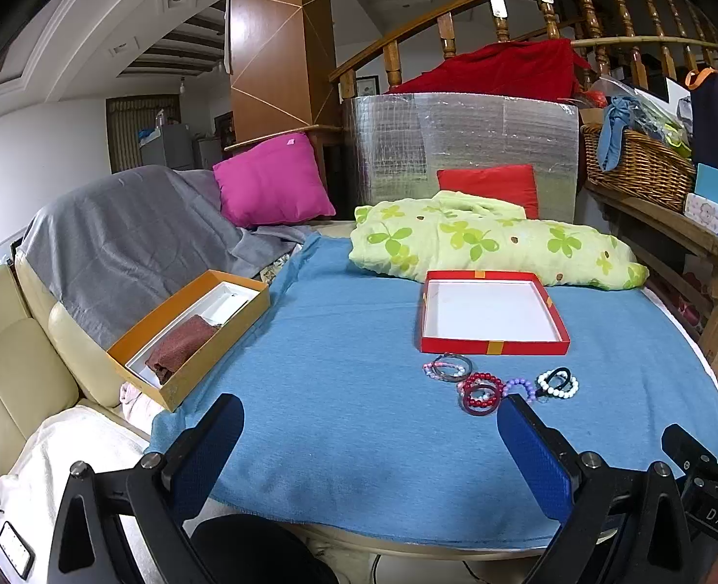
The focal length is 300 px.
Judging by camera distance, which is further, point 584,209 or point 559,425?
point 584,209

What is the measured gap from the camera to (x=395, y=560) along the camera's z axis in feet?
1.346

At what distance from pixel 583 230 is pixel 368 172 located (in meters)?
0.921

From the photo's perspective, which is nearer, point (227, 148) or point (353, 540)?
point (353, 540)

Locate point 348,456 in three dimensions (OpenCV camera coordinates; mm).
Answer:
(-14, 208, 339)

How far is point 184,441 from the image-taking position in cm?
7.2

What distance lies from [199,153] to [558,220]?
4691mm

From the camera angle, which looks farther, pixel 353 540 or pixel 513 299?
pixel 513 299

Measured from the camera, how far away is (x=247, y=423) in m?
0.391

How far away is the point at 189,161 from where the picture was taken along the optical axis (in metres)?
3.678

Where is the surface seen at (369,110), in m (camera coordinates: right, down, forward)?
(0.037, -0.772, 1.105)

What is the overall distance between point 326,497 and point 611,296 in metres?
0.768

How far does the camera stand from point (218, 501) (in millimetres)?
327

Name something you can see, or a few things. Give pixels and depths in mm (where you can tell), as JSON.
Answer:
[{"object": "grey-draped sofa", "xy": [124, 239], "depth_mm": 593}, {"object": "red box", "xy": [492, 311], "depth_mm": 555}, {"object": "red bracelet", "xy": [483, 392]}, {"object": "orange box", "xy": [189, 336], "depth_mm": 518}]

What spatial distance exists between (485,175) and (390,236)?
2.120 ft

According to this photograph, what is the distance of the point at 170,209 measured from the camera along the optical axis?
0.752m

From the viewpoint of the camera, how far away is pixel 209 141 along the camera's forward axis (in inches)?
155.04

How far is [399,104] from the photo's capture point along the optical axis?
1060 mm
